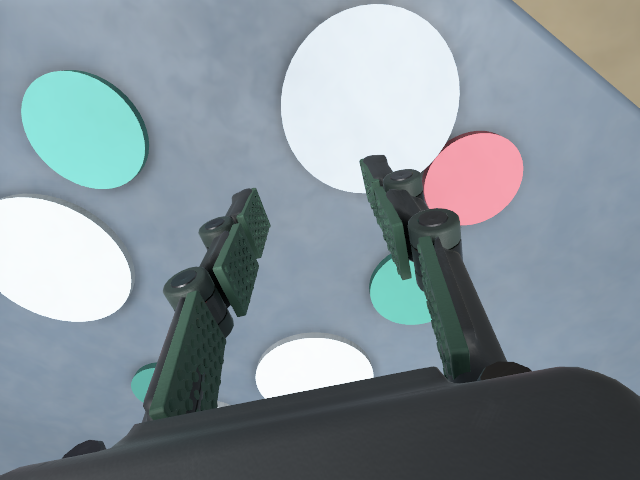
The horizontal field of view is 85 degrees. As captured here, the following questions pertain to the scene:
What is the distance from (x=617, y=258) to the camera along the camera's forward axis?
46.4cm

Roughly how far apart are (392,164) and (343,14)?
150 millimetres

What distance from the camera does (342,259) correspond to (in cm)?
45.8

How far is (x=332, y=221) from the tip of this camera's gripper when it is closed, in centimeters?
26.0

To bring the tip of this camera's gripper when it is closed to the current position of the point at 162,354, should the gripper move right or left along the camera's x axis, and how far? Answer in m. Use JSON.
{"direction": "left", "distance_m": 0.038}

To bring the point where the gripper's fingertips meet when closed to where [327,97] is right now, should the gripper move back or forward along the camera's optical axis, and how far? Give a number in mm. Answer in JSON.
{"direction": "forward", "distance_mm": 176}

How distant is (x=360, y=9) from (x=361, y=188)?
6.71 inches

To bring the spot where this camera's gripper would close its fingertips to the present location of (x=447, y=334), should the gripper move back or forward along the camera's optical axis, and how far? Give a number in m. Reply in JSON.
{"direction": "back", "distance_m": 0.097}

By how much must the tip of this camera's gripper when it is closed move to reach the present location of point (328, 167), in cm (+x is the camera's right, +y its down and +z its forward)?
(1.3, -6.5, 21.3)

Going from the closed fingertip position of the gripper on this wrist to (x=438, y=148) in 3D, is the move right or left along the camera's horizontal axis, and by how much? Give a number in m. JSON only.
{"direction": "right", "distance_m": 0.131}

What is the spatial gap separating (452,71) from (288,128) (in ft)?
0.555

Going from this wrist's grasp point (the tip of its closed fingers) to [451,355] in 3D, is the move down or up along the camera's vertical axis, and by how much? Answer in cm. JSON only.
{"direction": "down", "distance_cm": 3.7}

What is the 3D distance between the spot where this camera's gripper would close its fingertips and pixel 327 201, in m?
0.248

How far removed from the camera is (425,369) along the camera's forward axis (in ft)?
0.175

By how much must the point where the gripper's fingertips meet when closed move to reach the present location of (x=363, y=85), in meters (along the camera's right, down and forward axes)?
(0.046, -0.137, 0.171)

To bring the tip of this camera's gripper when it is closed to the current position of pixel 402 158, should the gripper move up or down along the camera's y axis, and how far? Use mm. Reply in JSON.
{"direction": "up", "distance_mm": 74}

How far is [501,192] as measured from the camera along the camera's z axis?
0.401 meters

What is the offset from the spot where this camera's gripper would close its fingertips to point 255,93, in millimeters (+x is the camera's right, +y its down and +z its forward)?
(-62, -135, 184)

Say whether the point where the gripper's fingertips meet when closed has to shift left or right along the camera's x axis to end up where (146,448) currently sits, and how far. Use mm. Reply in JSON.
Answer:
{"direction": "left", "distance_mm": 21}

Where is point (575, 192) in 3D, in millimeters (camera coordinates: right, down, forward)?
(304, -57, 414)
